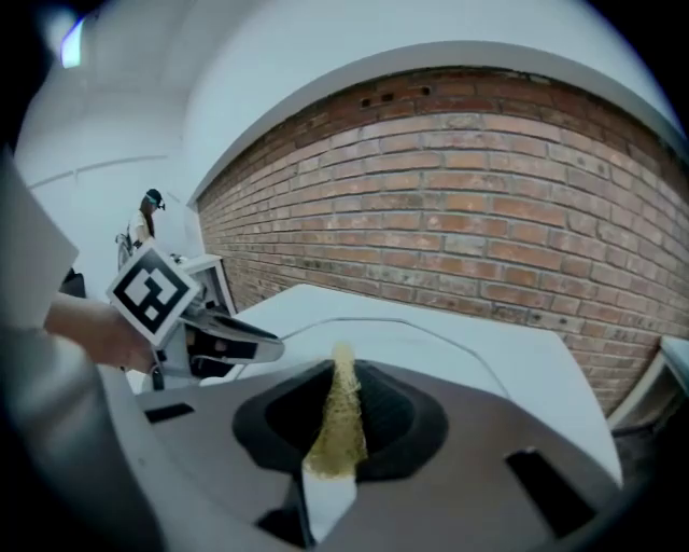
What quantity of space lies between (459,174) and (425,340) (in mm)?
422

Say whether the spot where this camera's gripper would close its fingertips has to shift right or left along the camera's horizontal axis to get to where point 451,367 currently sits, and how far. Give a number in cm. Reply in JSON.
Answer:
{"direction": "right", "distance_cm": 18.5}

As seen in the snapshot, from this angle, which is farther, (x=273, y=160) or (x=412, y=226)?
(x=273, y=160)

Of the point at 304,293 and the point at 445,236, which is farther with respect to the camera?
the point at 304,293

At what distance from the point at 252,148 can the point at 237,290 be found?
3.762ft

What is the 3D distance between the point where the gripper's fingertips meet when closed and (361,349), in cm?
20.4

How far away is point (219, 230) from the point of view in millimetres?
1204

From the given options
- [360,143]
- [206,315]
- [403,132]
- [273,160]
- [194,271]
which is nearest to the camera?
[206,315]

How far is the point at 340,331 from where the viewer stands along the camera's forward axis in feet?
1.129

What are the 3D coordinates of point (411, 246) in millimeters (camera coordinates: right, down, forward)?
(197, -95, 464)

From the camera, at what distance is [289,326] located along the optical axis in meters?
0.363

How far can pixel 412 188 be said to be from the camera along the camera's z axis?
40.9 cm

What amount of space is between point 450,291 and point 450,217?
215 millimetres

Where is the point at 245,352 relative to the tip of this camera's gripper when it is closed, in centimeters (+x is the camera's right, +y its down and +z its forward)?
(-9.9, 2.5, 4.1)

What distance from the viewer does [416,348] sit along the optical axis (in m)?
0.278

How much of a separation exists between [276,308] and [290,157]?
2.058ft

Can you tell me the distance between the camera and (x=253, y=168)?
73.2cm

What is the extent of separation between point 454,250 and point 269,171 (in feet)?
2.812

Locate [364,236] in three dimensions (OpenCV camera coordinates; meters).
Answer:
(0.062, -0.139, 0.534)

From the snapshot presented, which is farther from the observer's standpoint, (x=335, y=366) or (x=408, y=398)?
(x=335, y=366)

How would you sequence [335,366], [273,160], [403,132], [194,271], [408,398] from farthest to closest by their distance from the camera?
[194,271]
[273,160]
[403,132]
[335,366]
[408,398]

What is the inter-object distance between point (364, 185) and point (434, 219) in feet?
0.788

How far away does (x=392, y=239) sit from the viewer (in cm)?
48.8

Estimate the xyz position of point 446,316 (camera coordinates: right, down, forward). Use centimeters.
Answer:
(24.6, 9.4, 35.8)

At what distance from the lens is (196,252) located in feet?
5.148

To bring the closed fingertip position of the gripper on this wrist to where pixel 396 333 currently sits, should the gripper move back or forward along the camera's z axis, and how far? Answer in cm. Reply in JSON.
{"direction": "forward", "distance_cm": 21.8}

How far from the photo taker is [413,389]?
2.54 inches
